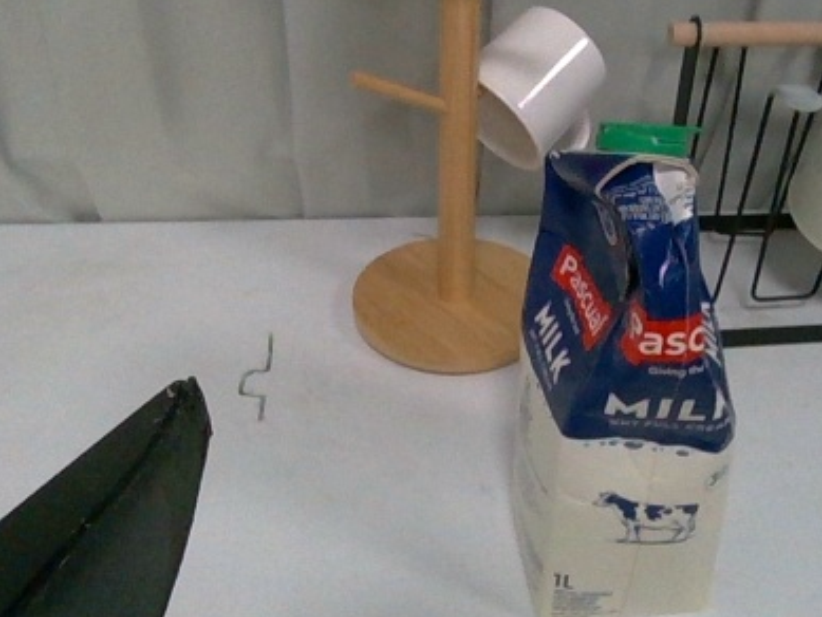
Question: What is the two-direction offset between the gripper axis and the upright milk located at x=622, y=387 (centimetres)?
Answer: 5 to the right, 12 down

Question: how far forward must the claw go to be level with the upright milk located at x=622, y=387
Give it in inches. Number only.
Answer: 5

